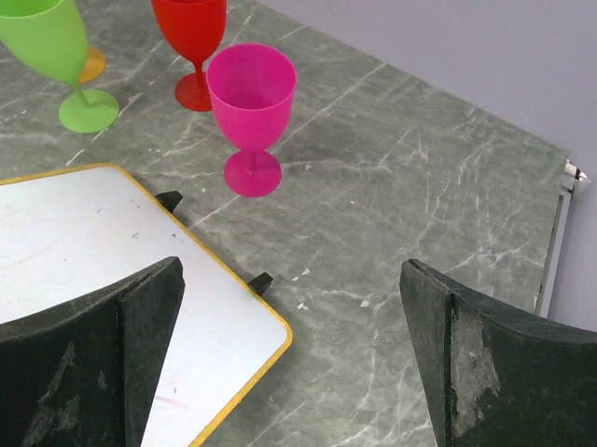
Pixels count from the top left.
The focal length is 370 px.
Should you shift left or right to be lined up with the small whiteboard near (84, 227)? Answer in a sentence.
Measured against the claw, the small whiteboard lies left.
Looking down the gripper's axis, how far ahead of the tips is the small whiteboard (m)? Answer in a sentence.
The forward distance from the fingertips along the approach axis to the small whiteboard is 0.132 metres.
